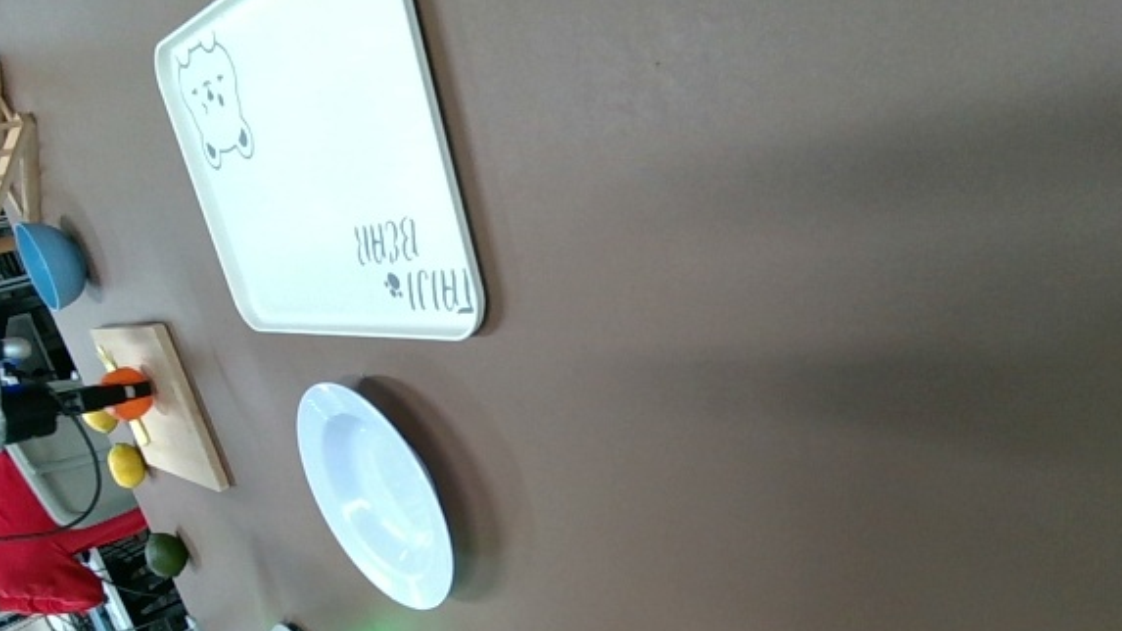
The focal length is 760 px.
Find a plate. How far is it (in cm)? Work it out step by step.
Location: (373, 488)
Endpoints: (321, 384), (432, 607)
Size in the image = √((432 − 321)² + (607 − 384)²) = 249 px
True size ≈ 21.5 cm
Depth = focal length × true size ÷ size in the image = 760 × 21.5 ÷ 249 = 65.6 cm
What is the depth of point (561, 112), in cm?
40.0
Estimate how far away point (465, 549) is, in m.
0.65
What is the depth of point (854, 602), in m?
0.39
